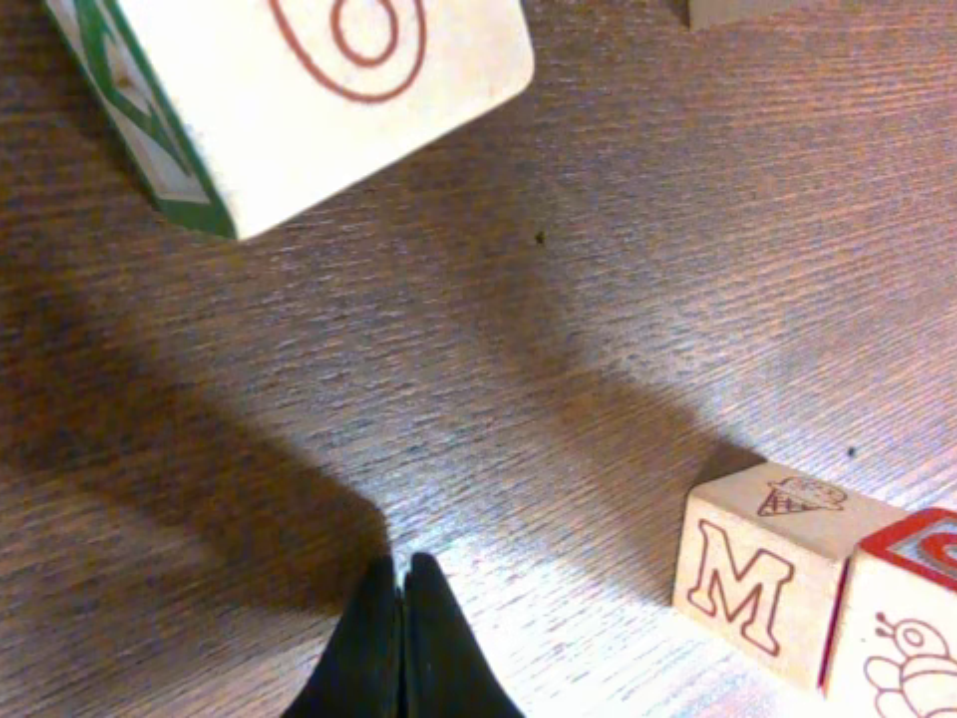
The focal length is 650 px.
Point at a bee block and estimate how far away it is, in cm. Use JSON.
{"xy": [776, 527], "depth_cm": 11.6}
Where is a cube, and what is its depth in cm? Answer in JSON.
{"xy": [272, 96], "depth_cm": 4.6}
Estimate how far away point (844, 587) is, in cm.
10.6
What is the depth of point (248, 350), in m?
0.081
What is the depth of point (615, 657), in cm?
13.5
